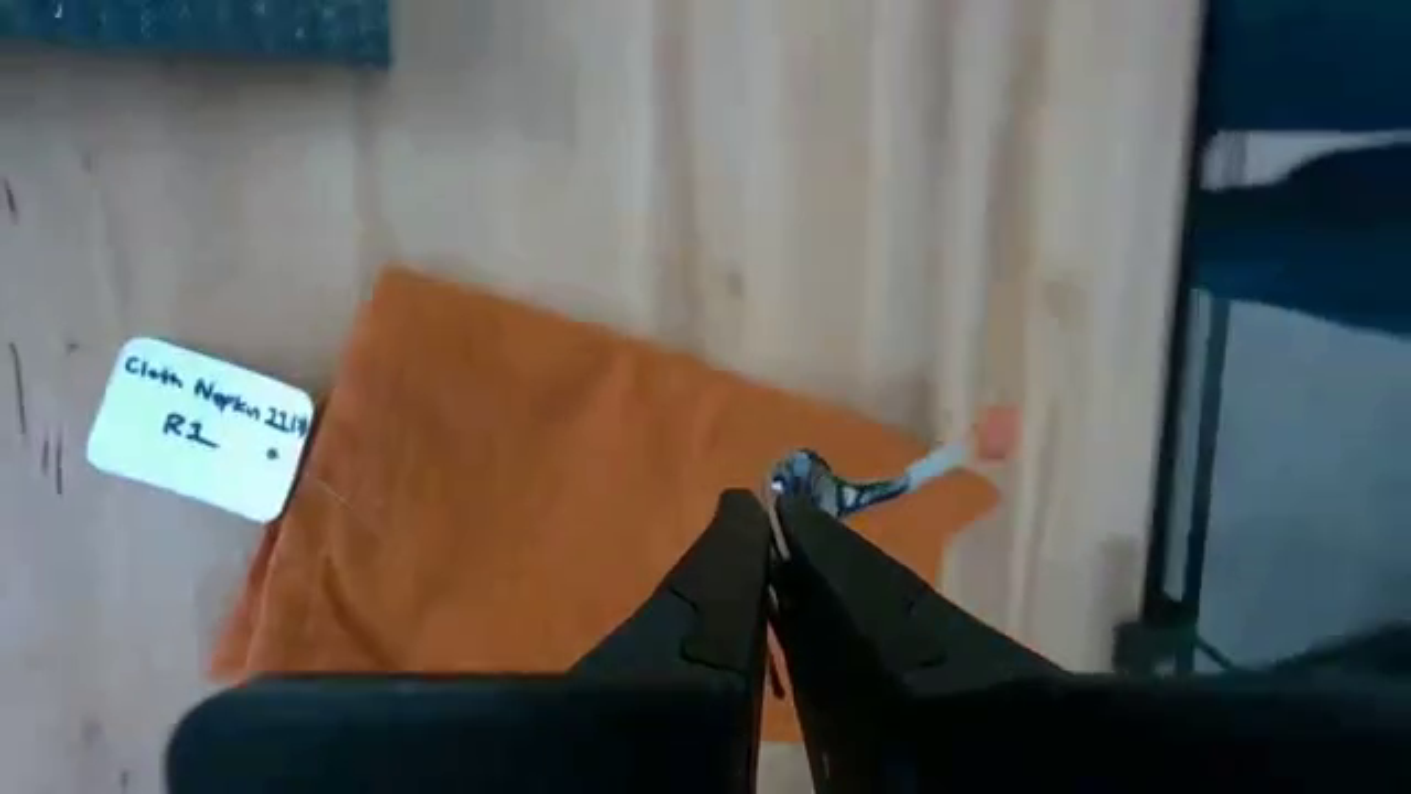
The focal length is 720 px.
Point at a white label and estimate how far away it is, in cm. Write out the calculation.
Location: (203, 428)
Edges: (180, 495), (224, 361)
Size in the image = √((224 - 180)² + (495 - 361)²) = 141 px
True size ≈ 3.7 cm
Distance = focal length · true size / size in the image = 720 · 3.7 / 141 = 18.9 cm
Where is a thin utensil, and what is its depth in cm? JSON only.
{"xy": [933, 466], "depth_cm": 30.0}
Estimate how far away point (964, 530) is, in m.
0.31
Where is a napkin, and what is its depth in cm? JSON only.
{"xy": [530, 552], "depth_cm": 22.2}
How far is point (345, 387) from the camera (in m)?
0.19
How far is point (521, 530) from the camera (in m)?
0.22
